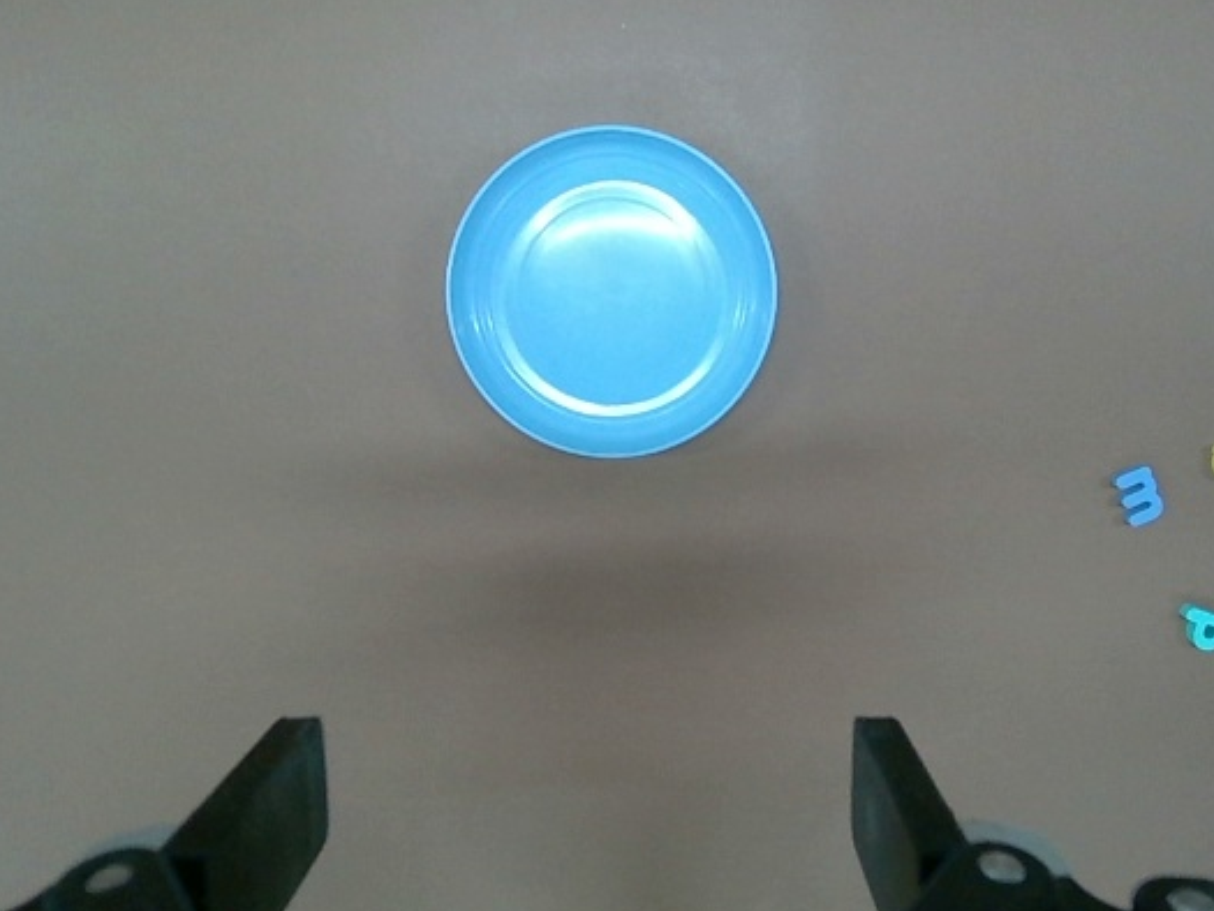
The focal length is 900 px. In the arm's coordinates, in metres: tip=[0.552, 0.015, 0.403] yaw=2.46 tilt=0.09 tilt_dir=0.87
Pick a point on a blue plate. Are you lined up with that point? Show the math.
Blue plate: at (611, 290)
Where the gripper would land: (632, 384)
Gap right in the picture ≈ -0.011 m
Gap up in the picture ≈ 0.059 m
Picture right, in the arm's axes = (cos(yaw), sin(yaw)) = (cos(2.46), sin(2.46)) = (-0.777, 0.630)
Picture up, in the arm's axes = (-sin(yaw), cos(yaw)) = (-0.630, -0.777)
Move = gap right · picture right + gap up · picture up = -0.011 · (-0.777, 0.630) + 0.059 · (-0.630, -0.777) = (-0.029, -0.053) m
Target = tip + move = (0.552, 0.015) + (-0.029, -0.053) = (0.523, -0.038) m
Distance to move = √((-0.029)² + (-0.053)²) = 0.060 m
Lined up (within 0.02 m)? 0.060 ≥ 0.02, so no
